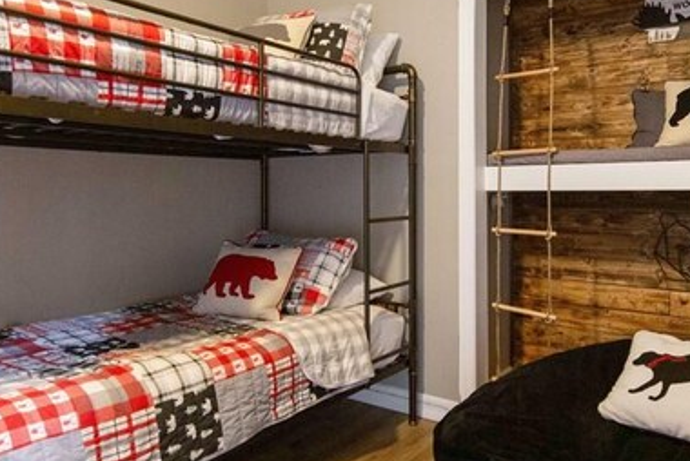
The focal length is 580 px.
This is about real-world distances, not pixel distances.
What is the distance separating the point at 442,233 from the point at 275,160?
1.13 m

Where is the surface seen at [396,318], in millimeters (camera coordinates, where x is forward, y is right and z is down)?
(2628, 239, 398)

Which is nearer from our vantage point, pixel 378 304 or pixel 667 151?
pixel 667 151

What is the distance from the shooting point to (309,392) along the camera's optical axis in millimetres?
2123

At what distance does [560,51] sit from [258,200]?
1810 mm

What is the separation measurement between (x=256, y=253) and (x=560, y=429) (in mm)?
1432

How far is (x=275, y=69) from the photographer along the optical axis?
6.62 feet

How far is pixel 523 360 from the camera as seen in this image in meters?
3.07

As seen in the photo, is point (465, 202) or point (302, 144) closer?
point (302, 144)

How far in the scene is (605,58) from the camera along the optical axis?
272 centimetres

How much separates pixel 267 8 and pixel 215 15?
1.34 feet

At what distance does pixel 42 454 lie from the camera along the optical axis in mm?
1385

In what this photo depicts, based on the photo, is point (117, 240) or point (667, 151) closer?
point (667, 151)

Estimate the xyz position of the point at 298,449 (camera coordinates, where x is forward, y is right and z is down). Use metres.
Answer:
(2.48, -0.19, 0.92)

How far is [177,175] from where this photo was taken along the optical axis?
2902 millimetres

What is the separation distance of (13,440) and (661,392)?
186 centimetres

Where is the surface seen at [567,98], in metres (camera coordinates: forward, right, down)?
(2.86, 1.13, -0.67)

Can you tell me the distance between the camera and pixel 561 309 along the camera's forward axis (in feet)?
9.60

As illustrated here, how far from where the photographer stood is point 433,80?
8.92ft

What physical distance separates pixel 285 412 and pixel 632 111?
6.74 ft

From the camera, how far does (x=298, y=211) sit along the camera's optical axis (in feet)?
10.6
